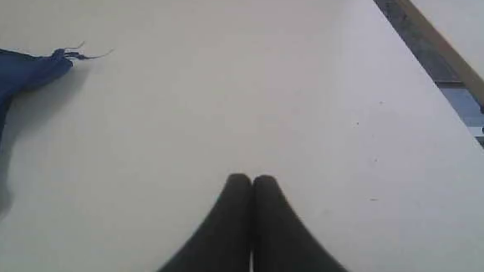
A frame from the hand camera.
jaw tips to the blue towel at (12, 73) forward along the tool axis: 27.7 centimetres
the blue towel left/right of gripper: Left
